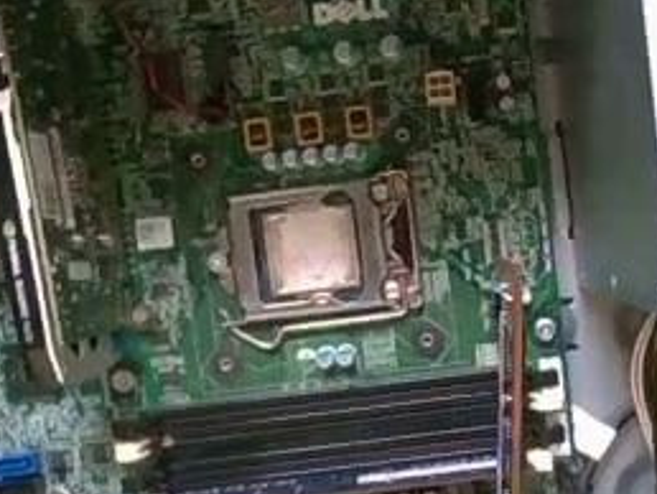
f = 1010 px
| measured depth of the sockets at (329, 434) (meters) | 0.367 |
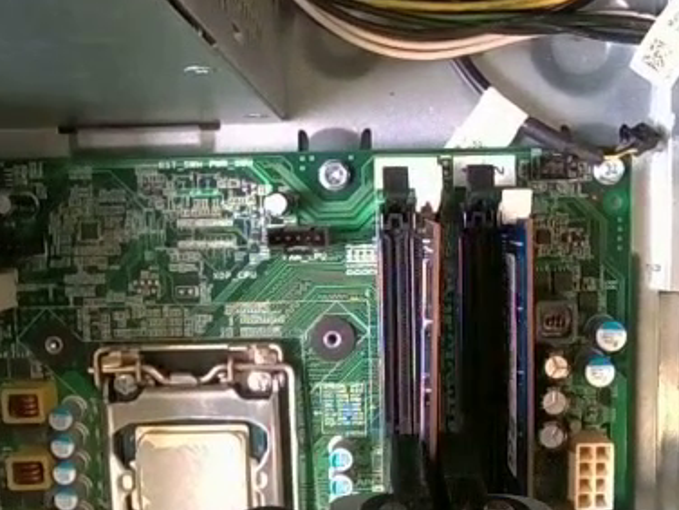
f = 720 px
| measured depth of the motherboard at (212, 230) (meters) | 0.191 |
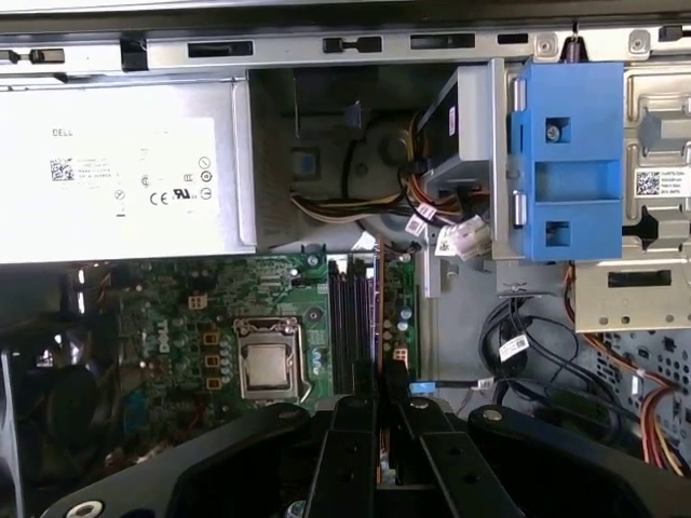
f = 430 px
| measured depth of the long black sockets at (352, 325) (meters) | 0.334 |
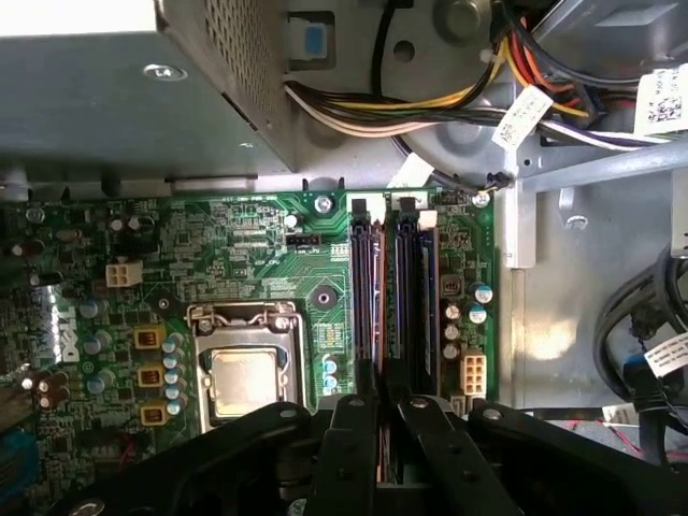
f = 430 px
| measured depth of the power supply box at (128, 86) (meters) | 0.071 |
